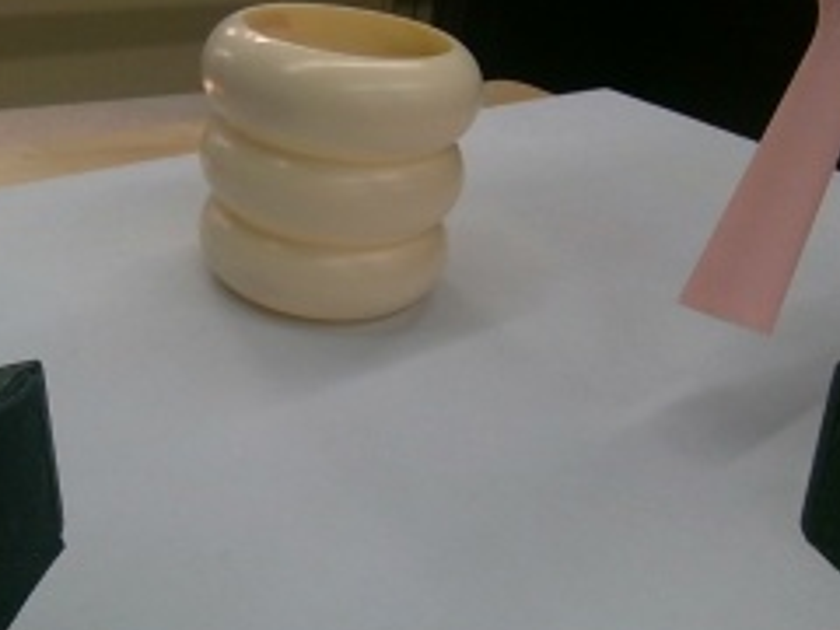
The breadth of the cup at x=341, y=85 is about 10 centimeters.
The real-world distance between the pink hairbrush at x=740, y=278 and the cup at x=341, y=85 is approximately 14 centimeters.
